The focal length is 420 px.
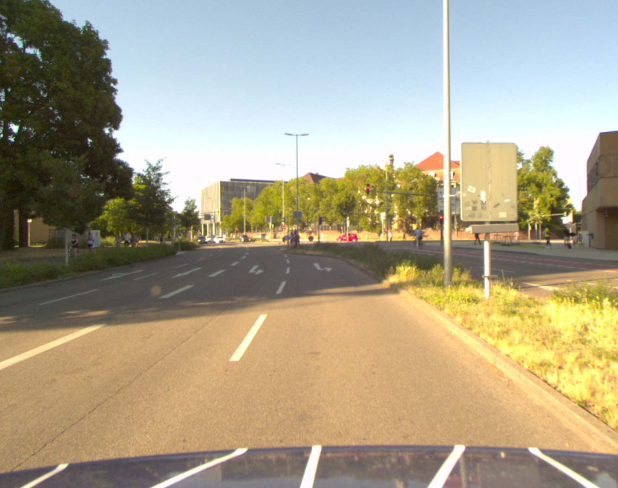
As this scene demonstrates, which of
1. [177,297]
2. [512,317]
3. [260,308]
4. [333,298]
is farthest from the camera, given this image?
[177,297]

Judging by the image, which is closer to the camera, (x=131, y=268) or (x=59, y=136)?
(x=131, y=268)

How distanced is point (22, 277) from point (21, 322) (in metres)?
7.27

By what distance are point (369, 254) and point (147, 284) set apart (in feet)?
32.5

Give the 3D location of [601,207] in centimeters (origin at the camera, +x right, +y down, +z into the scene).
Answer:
(1838, -230, 2608)

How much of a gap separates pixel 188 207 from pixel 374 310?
43.7 metres

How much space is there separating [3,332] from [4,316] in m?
2.15

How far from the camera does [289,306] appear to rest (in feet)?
32.4

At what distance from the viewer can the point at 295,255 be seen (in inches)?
1203

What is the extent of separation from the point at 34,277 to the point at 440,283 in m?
14.4

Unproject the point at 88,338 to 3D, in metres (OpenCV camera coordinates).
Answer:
(-3.86, 1.65, 7.52)

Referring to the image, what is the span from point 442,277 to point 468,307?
4.90 meters

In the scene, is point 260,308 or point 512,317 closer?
point 512,317

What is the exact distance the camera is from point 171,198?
1220 inches

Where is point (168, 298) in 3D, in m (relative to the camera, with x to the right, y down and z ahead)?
(-3.96, 1.51, 12.00)

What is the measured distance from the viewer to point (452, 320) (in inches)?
278

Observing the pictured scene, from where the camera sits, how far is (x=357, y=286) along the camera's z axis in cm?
1289

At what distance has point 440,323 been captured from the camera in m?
7.01

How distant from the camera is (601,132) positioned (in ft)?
85.3

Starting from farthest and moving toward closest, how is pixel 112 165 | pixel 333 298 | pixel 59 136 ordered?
pixel 112 165
pixel 59 136
pixel 333 298

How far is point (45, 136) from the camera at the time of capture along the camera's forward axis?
2610cm

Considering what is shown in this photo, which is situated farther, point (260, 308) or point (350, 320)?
point (260, 308)

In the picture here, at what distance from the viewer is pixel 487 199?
8.50 meters
